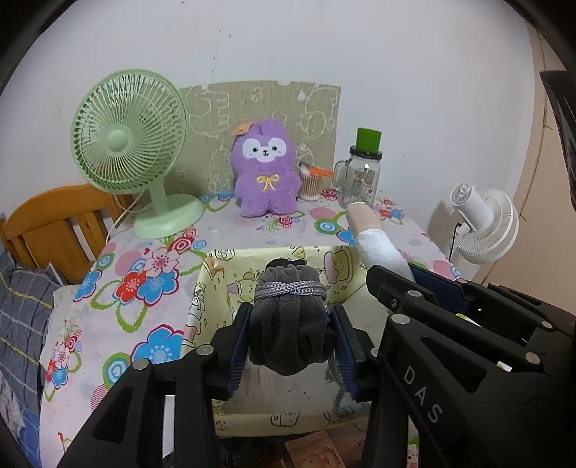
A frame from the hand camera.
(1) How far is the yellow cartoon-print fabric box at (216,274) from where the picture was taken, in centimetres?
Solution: approximately 20.4 centimetres
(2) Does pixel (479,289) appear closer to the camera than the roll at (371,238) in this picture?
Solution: yes
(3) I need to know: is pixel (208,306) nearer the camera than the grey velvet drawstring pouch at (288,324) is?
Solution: no
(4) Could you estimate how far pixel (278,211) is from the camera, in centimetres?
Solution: approximately 45.2 centimetres
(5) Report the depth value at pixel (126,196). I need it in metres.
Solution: approximately 0.466 metres
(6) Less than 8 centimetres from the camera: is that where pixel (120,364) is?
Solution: no
